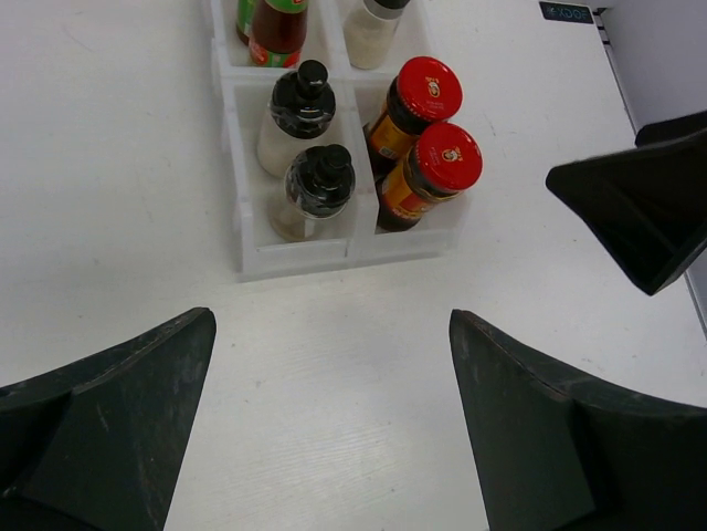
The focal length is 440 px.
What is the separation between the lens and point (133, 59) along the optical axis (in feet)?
1.51

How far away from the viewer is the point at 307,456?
1.392ft

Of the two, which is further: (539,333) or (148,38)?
(539,333)

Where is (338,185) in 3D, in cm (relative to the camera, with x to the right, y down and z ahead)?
(-0.6, -7.1, 36.8)

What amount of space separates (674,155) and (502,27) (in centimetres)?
58.9

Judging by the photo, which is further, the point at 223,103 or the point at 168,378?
the point at 223,103

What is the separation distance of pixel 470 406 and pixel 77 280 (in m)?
0.39

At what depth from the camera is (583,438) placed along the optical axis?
0.06m

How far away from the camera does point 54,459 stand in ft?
0.23

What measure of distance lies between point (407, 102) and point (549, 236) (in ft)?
1.02

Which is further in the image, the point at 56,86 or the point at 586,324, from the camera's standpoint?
the point at 586,324

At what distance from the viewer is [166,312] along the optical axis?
1.358 ft

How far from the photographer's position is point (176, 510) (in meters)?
0.38

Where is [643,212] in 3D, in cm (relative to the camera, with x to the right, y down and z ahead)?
(13.0, -2.5, 18.7)

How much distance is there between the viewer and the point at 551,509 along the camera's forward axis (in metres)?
0.08

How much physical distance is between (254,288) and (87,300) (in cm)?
15.2

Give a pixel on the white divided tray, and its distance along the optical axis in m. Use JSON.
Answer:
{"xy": [296, 261], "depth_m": 0.429}

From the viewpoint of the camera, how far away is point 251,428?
41.4 cm
